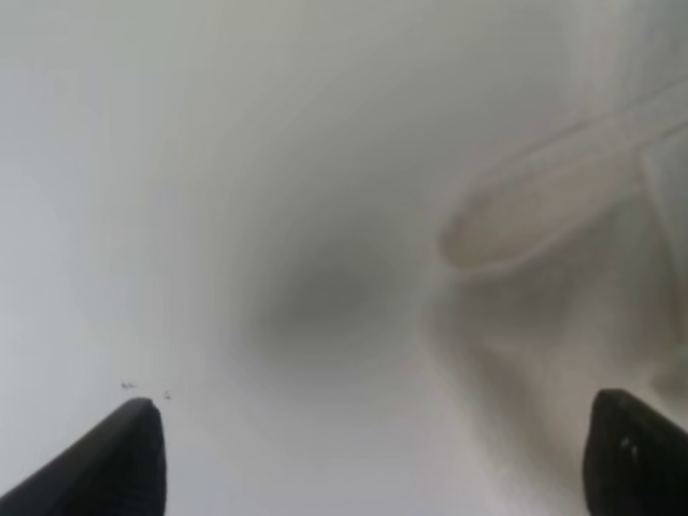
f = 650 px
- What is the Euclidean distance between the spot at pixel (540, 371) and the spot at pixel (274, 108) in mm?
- Just about 83 mm.
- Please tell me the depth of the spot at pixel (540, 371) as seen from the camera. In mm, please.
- Its depth is about 149 mm.
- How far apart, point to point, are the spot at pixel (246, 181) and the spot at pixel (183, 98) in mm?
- 20 mm or so.
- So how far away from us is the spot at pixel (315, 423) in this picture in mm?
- Its depth is about 152 mm.
